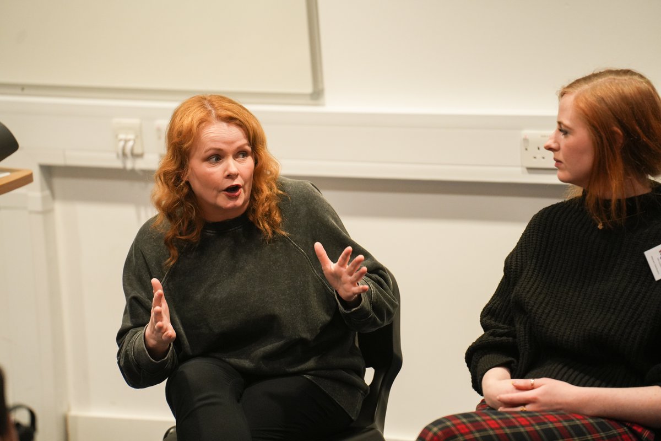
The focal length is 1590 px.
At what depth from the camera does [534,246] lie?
3.94 metres

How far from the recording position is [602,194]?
3.67 meters

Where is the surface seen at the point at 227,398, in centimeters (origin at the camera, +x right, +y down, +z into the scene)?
(-25, 43, 384)

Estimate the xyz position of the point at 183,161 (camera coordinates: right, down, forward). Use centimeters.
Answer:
(-39, -15, 420)

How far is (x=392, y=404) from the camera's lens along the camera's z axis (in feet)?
19.8

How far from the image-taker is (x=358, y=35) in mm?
5391

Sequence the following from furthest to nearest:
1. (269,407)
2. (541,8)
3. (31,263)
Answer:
(31,263), (541,8), (269,407)

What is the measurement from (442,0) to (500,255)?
93 centimetres

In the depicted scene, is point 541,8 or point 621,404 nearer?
point 621,404

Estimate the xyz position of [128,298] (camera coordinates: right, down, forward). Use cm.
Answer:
(-53, 20, 414)

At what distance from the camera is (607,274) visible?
12.0 ft

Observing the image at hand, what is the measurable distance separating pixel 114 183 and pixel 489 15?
1792 millimetres

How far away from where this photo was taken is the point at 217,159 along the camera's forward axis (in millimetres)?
4125

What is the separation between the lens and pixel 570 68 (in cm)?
505

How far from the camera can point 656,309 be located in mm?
3400

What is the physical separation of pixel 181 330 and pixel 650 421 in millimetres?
1321

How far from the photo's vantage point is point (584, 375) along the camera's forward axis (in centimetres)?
361

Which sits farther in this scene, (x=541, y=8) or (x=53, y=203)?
(x=53, y=203)

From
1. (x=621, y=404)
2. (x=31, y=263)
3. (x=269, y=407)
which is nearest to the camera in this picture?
(x=621, y=404)

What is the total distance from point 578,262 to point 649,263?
0.29 meters

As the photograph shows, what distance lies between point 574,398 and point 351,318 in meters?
0.71

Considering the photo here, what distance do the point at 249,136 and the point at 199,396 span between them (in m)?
0.74

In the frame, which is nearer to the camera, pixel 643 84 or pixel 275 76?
pixel 643 84
